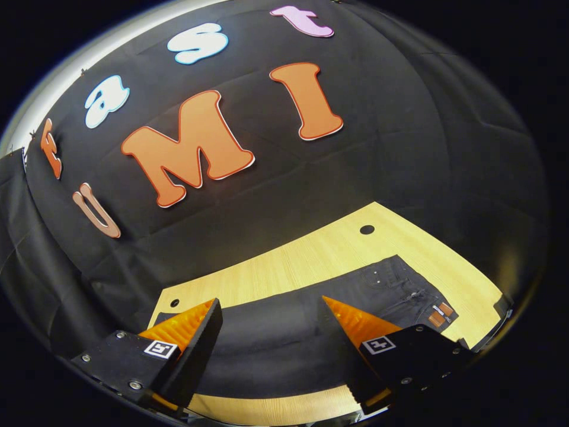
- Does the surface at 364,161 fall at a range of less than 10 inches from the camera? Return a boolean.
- false
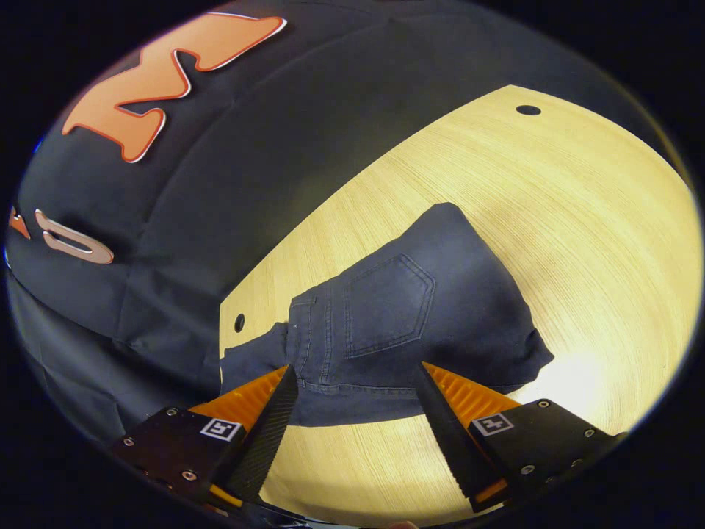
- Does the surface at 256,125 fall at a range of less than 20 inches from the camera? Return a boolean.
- true
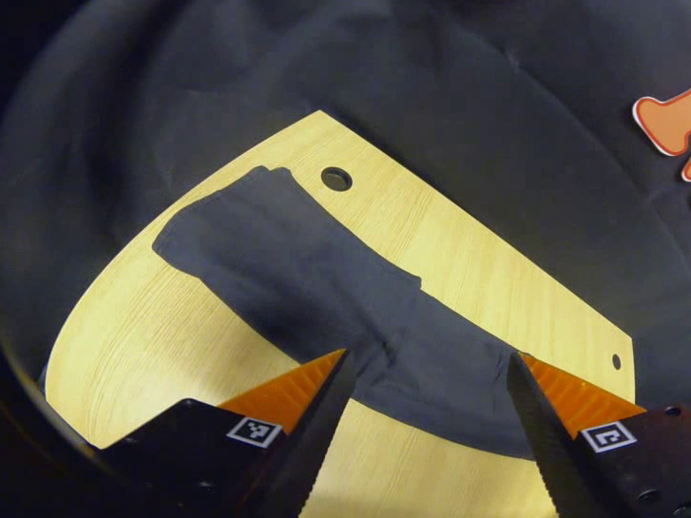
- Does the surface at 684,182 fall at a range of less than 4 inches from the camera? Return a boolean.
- false
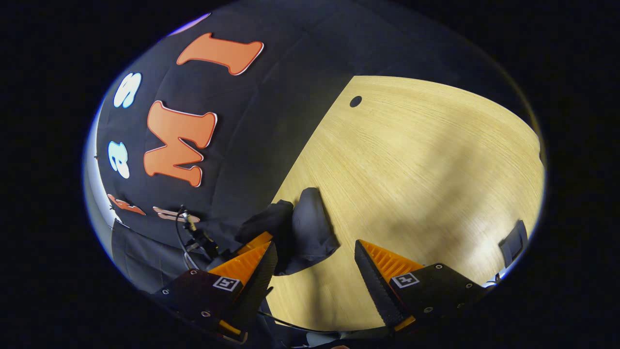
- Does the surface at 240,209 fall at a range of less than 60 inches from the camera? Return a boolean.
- true
